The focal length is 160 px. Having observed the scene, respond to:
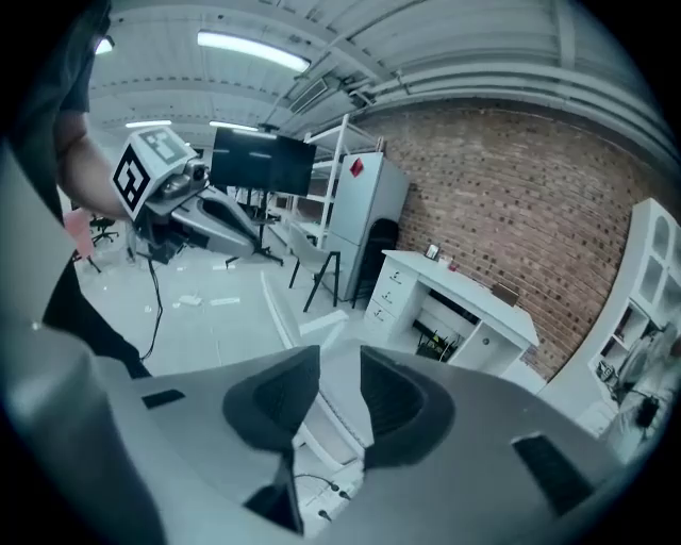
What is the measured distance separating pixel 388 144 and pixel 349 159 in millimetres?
763

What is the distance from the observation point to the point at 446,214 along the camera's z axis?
1.296 m

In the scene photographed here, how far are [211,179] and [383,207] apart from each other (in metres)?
1.839

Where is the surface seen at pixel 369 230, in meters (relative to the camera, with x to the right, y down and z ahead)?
(0.283, -0.366, 1.430)

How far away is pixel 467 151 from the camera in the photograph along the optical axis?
1.016 meters

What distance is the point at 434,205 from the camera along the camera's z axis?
1.373m

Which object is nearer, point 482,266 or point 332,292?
point 482,266

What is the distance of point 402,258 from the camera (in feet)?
3.966

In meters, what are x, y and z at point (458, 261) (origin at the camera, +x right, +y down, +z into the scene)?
(1.079, -0.082, 1.258)

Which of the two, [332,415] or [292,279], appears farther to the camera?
[292,279]

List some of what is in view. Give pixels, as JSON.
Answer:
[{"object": "chair", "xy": [326, 358]}]

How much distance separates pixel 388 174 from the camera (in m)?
1.260

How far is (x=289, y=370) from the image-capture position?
77 mm

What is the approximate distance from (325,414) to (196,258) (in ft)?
7.537

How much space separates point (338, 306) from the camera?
1638 mm

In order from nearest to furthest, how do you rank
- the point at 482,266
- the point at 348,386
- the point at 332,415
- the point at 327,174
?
the point at 332,415
the point at 348,386
the point at 482,266
the point at 327,174

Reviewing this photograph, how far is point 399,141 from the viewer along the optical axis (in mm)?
1532

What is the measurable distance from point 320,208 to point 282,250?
103.4 cm
